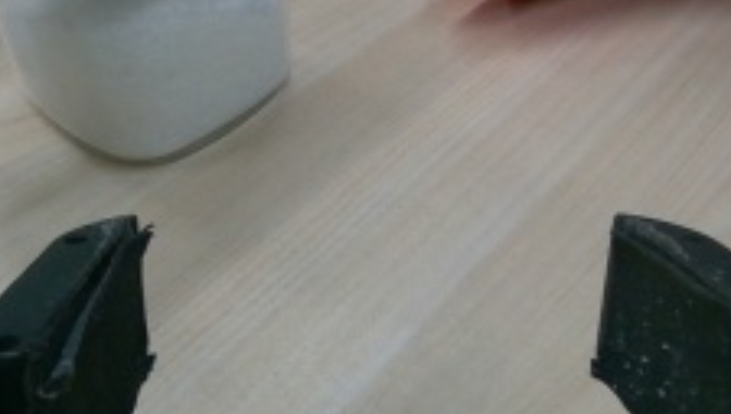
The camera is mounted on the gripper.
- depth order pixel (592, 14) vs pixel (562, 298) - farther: pixel (592, 14)
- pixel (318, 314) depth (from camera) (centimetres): 16.9
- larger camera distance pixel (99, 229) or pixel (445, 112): pixel (445, 112)
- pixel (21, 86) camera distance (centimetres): 22.0
